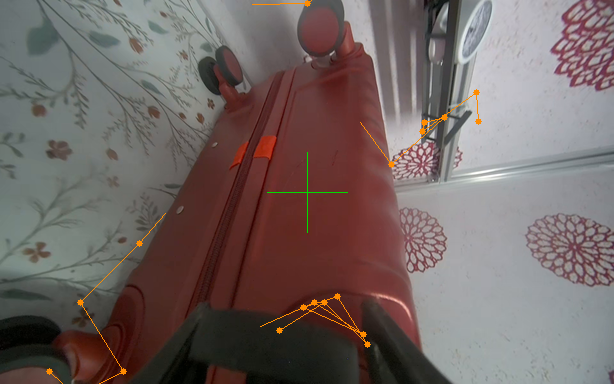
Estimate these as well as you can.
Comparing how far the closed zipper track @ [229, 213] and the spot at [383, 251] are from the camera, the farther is the closed zipper track @ [229, 213].
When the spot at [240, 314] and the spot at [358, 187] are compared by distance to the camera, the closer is the spot at [240, 314].
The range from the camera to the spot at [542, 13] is 347 millimeters.
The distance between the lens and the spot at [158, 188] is 252 millimeters.
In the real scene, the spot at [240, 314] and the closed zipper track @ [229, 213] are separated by 134 millimeters, point to point.
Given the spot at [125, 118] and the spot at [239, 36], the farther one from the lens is the spot at [239, 36].
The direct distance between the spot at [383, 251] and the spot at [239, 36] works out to 473 millimeters.
